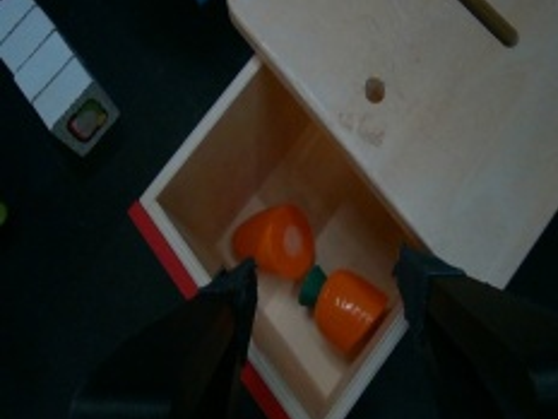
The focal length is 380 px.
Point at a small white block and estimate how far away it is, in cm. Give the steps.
Pixel: (73, 80)
Endpoints: (51, 84), (73, 103)
Size in the image = √((73 - 51)² + (103 - 84)²) = 29 px
True size ≈ 1.9 cm
Depth = focal length · true size / size in the image = 380 · 1.9 / 29 = 24.9 cm
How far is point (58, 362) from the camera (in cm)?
24.6
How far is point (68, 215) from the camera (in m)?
0.268
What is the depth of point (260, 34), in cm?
16.6
